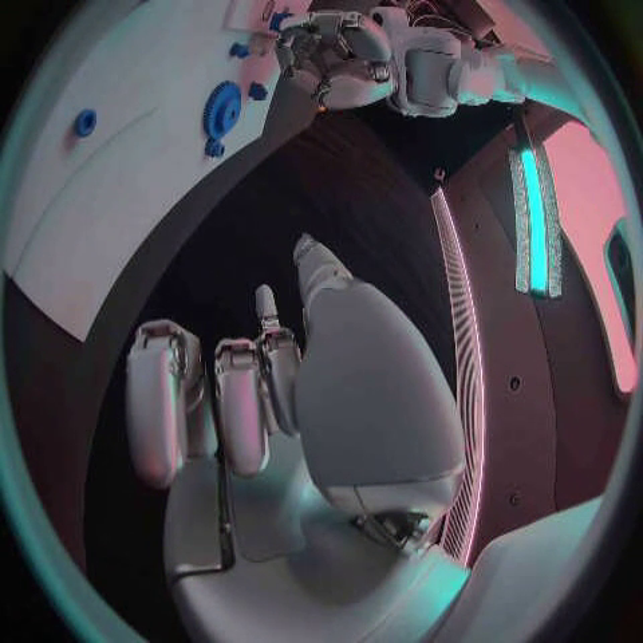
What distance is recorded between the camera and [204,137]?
0.15m

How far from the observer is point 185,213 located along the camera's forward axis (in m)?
0.21

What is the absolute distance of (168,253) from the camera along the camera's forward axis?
8.36 inches

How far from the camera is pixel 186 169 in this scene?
6.14 inches

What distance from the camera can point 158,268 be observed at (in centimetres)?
20.2

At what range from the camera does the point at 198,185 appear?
0.21m

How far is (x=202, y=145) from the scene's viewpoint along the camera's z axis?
0.516 feet

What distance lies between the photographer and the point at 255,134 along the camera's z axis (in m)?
0.26
